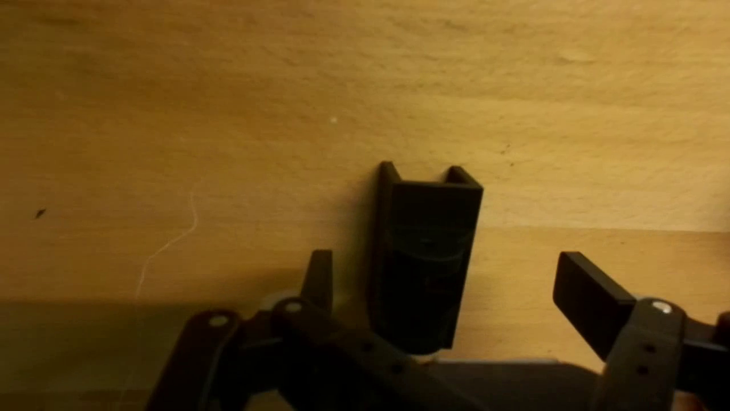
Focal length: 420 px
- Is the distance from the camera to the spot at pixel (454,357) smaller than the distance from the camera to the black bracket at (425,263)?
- no
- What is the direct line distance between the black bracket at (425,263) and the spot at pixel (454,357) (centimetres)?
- 9.3 centimetres
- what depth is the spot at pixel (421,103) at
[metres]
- 0.175 metres
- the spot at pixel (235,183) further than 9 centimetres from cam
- yes
